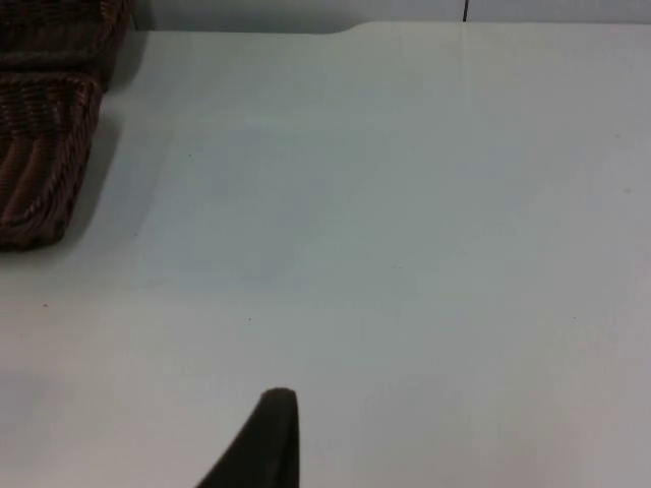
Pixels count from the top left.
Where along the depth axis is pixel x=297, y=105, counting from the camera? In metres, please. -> 0.634 metres
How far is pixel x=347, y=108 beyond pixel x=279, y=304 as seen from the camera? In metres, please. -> 0.154 metres
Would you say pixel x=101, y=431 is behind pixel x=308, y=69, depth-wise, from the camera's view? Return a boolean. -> false
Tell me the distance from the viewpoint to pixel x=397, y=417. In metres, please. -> 0.411 metres
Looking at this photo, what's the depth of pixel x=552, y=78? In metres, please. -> 0.644 metres
